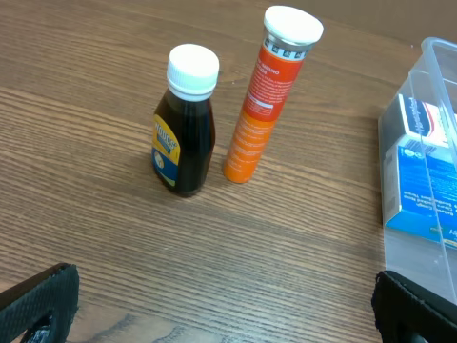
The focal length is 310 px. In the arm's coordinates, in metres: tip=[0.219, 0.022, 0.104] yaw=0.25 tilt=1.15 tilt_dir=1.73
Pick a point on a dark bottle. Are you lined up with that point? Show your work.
Dark bottle: pixel (186, 121)
Where the gripper would land, going straight down: below the image
Offset right in the image ≈ -0.016 m
Offset up in the image ≈ 0.115 m
Image right, in the arm's axes = (cos(yaw), sin(yaw)) = (cos(0.25), sin(0.25)) = (0.969, 0.247)
Image up, in the arm's axes = (-sin(yaw), cos(yaw)) = (-0.247, 0.969)
Move = offset right × image right + offset up × image up = -0.016 × (0.969, 0.247) + 0.115 × (-0.247, 0.969) = (-0.044, 0.107) m
Target = tip + move = (0.219, 0.022) + (-0.044, 0.107) = (0.175, 0.129) m
Distance to move = √((-0.044)² + 0.107²) = 0.116 m
Lined up (within 0.02 m)? 0.116 ≥ 0.02, so no
